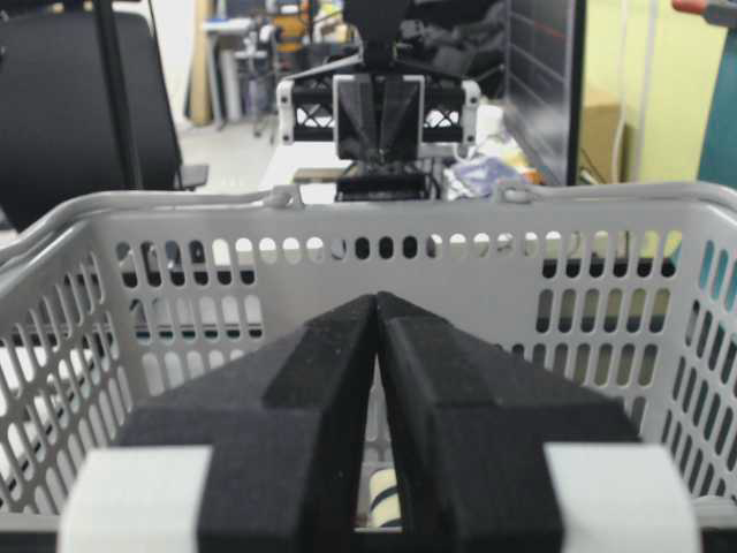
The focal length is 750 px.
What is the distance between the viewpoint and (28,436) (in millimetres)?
329

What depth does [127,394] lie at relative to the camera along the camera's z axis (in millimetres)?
440

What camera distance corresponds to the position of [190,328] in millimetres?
444

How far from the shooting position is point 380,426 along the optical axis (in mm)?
440

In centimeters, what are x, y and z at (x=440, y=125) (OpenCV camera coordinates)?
(5.2, -11.0, 51.0)

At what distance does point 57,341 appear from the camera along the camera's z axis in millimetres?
379

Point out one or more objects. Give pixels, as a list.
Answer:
- basket [380,218]

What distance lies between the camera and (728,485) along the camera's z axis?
1.130 feet

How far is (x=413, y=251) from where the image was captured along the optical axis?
410 mm

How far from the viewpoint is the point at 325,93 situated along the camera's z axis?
500 mm

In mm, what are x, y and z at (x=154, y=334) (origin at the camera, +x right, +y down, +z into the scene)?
(-127, 29, 455)
